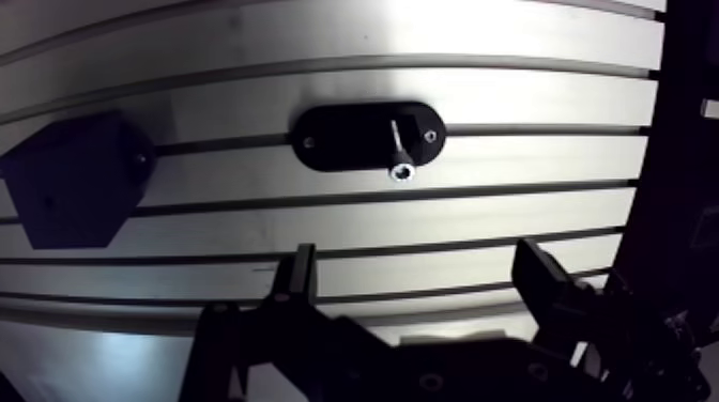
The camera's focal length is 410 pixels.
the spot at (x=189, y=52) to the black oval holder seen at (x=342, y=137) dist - 4.7 inches
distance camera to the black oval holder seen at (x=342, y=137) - 10.5 inches
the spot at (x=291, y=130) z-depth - 10.9 inches
